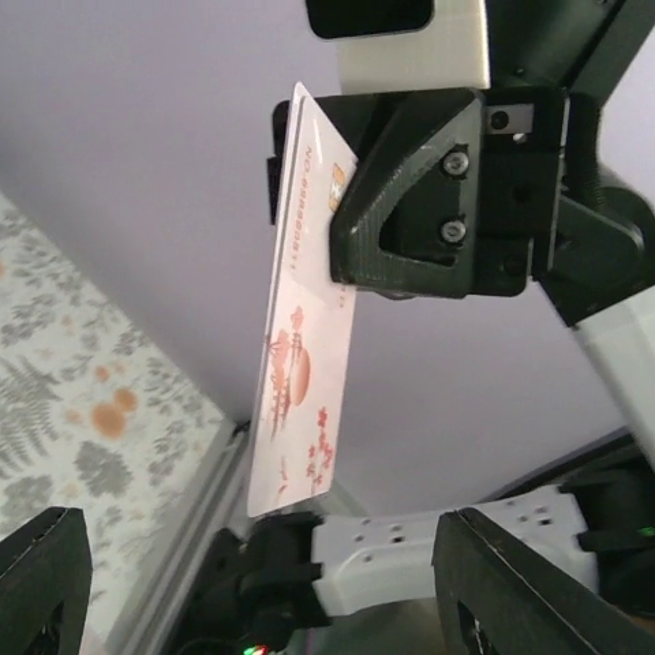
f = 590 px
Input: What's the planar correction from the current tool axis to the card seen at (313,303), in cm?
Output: 1.1 centimeters right, 1.9 centimeters up
